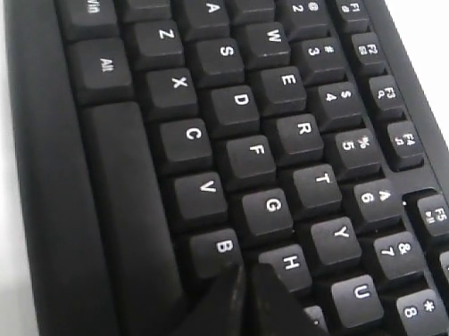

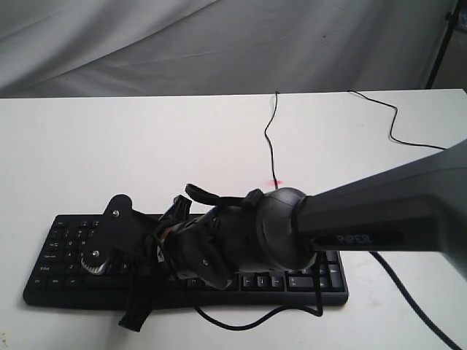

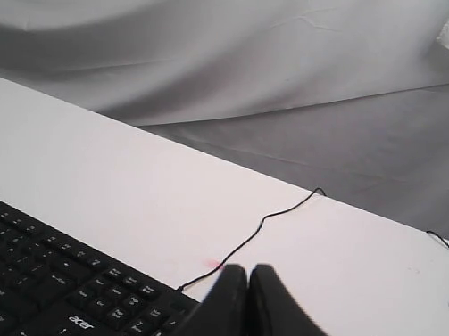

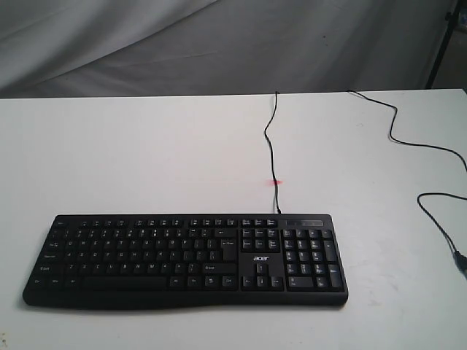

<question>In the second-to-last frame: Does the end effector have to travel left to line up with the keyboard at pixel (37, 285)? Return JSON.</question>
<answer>{"answer": true}</answer>
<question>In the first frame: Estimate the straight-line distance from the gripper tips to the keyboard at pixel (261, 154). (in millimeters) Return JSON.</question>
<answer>{"answer_mm": 53}</answer>
